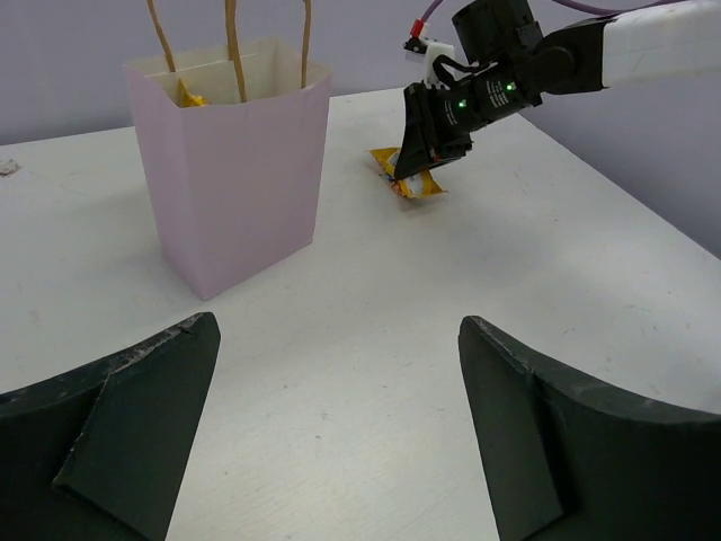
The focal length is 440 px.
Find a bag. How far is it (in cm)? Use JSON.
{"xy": [233, 163], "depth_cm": 36.4}
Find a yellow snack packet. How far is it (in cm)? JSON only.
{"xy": [419, 186], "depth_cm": 59.1}
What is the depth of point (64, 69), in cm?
54.2
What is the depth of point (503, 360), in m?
0.106
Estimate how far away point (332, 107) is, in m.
0.746
